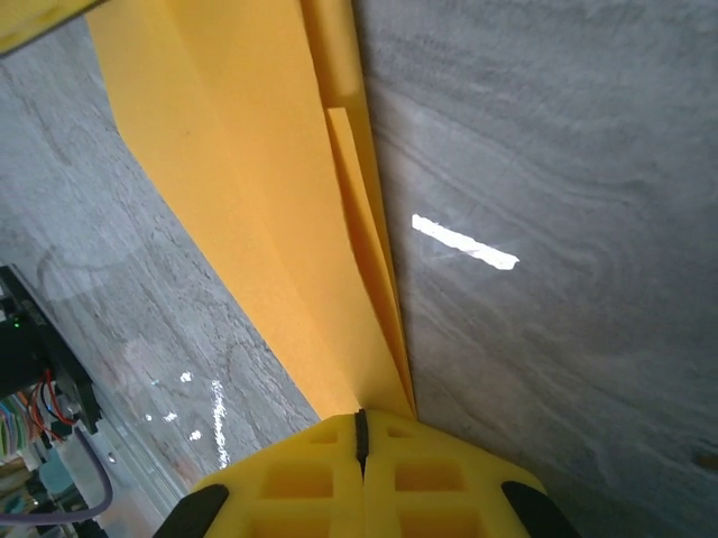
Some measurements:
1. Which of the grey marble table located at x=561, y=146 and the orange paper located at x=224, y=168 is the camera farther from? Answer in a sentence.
Between the grey marble table located at x=561, y=146 and the orange paper located at x=224, y=168, the more distant from the lens is the orange paper.
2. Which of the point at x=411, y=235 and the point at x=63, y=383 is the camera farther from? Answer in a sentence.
Between the point at x=411, y=235 and the point at x=63, y=383, the more distant from the lens is the point at x=63, y=383.
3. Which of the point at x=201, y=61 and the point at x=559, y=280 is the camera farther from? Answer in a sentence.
Between the point at x=201, y=61 and the point at x=559, y=280, the more distant from the lens is the point at x=201, y=61.
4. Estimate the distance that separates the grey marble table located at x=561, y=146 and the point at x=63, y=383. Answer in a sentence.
Between the grey marble table located at x=561, y=146 and the point at x=63, y=383, the distance is 433mm.
